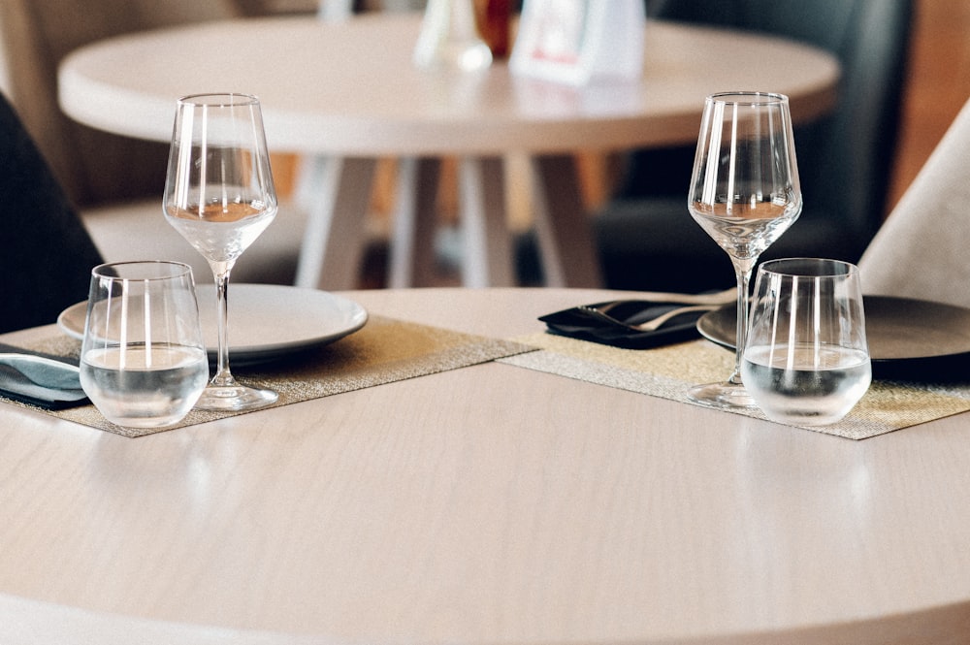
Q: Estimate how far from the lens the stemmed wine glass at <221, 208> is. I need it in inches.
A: 57
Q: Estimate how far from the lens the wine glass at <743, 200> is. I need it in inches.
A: 57
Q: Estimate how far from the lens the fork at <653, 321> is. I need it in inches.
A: 66
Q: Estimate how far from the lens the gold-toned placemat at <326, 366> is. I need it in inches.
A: 62
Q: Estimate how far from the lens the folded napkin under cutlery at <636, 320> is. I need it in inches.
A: 66
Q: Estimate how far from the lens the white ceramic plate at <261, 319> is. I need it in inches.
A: 65
